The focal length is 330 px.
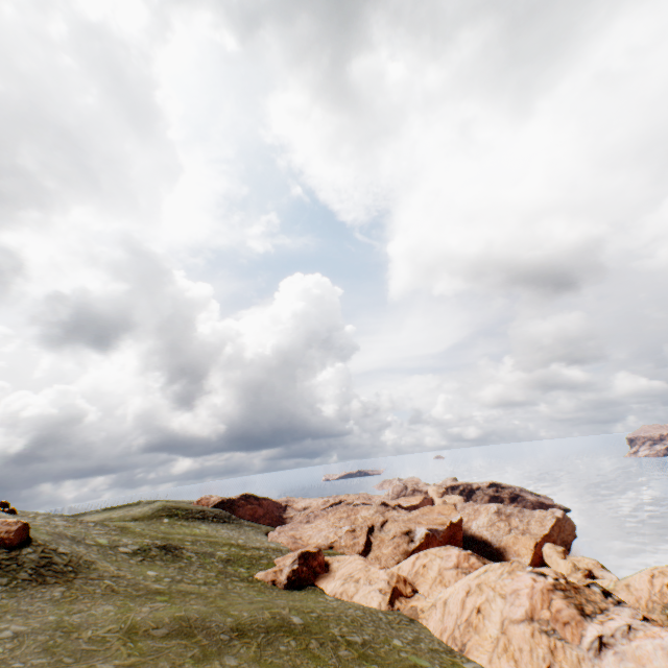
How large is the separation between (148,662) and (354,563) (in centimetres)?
3021

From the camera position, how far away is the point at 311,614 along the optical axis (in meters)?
25.0

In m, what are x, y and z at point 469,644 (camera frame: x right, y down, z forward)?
(9.48, 21.79, 23.44)

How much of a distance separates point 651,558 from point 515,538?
23.9m

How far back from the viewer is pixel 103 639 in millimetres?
17188

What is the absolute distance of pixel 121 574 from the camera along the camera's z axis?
88.0 ft

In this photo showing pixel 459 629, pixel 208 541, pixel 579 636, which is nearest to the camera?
pixel 579 636

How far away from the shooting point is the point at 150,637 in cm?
1820

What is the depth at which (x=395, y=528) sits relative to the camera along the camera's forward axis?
60.2 metres

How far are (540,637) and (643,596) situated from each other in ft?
87.1

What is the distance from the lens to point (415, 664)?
810 inches

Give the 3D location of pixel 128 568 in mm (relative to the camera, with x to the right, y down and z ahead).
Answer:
(-17558, 20060, 28594)

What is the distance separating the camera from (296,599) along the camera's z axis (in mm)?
30031

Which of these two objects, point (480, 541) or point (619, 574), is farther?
point (480, 541)

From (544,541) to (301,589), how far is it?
52900 mm

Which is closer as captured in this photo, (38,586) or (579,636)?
(579,636)

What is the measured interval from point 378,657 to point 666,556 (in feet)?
251

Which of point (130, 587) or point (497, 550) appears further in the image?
point (497, 550)

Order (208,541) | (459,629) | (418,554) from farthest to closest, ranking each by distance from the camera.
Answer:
(208,541)
(418,554)
(459,629)

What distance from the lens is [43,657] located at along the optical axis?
1487 cm

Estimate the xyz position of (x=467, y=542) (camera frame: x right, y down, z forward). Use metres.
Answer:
(28.51, 44.61, 71.56)

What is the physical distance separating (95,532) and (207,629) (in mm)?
30484

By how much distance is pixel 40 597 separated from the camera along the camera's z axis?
2062 centimetres
